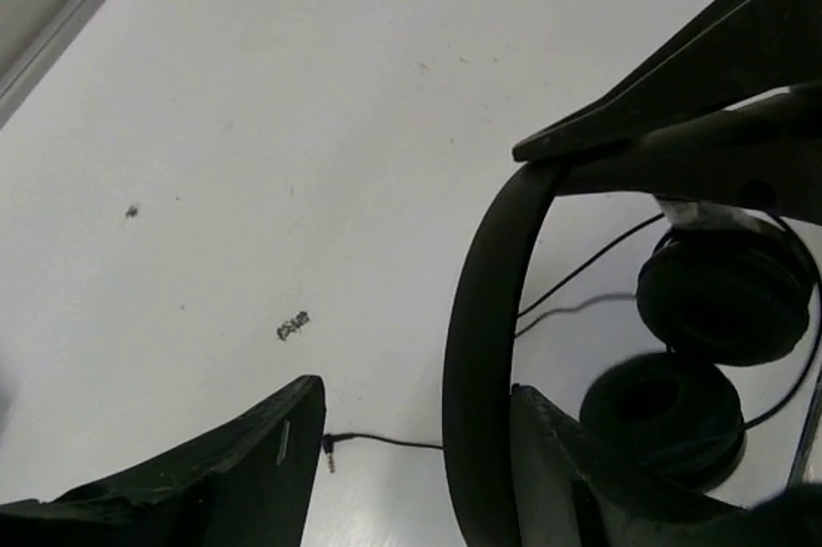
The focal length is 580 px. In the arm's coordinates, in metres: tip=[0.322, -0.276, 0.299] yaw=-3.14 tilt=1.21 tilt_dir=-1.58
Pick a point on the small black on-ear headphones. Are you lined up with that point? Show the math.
Small black on-ear headphones: pixel (723, 294)
Spot straight below the gripper: (422, 479)
Error right in the image ≈ 0.119 m
Error up in the image ≈ 0.055 m
Image right, in the arm's axes = (cos(yaw), sin(yaw)) = (cos(-3.14), sin(-3.14)) = (-1.000, -0.002)
Image up, in the arm's axes = (-sin(yaw), cos(yaw)) = (0.002, -1.000)
Move = error right × image right + error up × image up = 0.119 × (-1.000, -0.002) + 0.055 × (0.002, -1.000) = (-0.119, -0.055) m
Target = tip + move = (0.322, -0.276) + (-0.119, -0.055) = (0.203, -0.331) m
Length of the move = √((-0.119)² + (-0.055)²) = 0.131 m
Lined up (within 0.02 m)? 0.131 ≥ 0.02, so no
